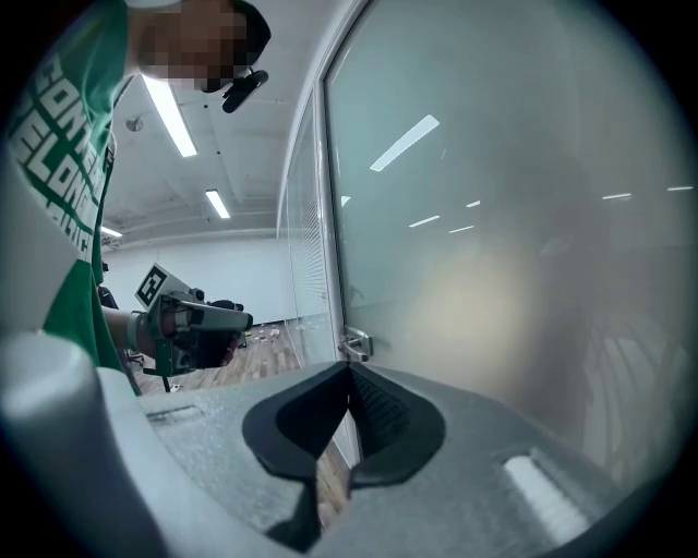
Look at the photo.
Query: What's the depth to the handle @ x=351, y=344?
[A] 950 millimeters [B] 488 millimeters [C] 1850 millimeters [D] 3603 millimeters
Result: B
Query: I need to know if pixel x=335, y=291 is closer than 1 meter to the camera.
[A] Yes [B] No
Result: A
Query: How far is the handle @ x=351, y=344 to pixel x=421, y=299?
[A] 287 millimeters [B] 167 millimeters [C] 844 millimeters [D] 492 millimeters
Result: A
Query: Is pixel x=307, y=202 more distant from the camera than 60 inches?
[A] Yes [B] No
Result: B
